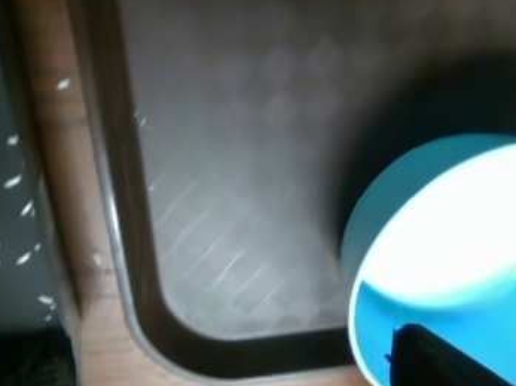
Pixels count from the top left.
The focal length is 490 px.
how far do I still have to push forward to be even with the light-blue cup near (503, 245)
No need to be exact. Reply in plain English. 12 centimetres along the approach axis.
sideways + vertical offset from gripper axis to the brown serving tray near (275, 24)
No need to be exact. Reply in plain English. Move 2 centimetres to the right and 5 centimetres up.
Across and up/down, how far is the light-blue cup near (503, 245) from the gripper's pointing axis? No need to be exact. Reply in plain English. To center the light-blue cup near (503, 245) on the tool axis, the gripper moves 13 centimetres to the right and 5 centimetres down.
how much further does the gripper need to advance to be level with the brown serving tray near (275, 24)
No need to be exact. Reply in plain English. 11 centimetres ahead.
